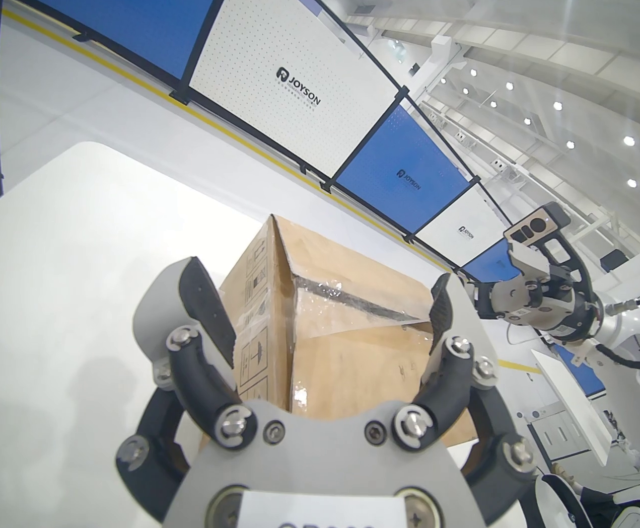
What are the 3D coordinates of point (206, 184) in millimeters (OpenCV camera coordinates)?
(-723, -509, 1524)

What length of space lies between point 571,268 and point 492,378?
0.312 metres

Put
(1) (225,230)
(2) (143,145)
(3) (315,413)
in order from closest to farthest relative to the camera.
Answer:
1. (3) (315,413)
2. (1) (225,230)
3. (2) (143,145)

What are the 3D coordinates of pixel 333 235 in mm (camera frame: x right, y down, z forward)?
(117, -245, 2095)

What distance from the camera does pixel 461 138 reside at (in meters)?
5.429

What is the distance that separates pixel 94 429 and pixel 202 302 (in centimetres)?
22.1

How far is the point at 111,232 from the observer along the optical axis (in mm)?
315

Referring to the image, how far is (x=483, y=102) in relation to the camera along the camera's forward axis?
212.71 inches

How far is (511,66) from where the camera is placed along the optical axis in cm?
444.4

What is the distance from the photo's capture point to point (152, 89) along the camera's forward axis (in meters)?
1.800

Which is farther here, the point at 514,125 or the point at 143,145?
the point at 514,125

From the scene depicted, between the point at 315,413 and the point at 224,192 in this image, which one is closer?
the point at 315,413

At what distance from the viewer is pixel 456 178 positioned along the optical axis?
278.7cm

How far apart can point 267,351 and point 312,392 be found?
0.045 m

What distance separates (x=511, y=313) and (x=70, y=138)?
1.810 m

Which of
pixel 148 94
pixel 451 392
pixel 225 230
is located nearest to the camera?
pixel 451 392

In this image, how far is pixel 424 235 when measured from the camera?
338.9 centimetres

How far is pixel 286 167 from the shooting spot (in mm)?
2369

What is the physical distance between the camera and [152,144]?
4.748ft

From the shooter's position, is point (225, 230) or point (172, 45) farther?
point (172, 45)

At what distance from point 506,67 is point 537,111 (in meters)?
1.129

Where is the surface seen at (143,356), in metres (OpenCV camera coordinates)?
(-0.193, 0.101, 0.256)

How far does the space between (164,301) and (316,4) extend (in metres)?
2.414
